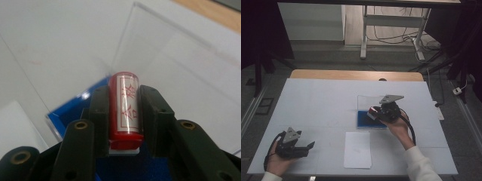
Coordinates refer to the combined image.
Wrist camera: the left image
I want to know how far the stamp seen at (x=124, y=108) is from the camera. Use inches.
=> 3.5
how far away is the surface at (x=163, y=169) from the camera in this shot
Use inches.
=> 5.5
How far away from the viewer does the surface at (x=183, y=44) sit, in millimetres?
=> 256
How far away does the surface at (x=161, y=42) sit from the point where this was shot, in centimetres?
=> 25.7
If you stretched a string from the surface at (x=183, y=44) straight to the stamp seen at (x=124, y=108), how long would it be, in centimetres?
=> 20.7
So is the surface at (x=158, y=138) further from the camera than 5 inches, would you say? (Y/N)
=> N.
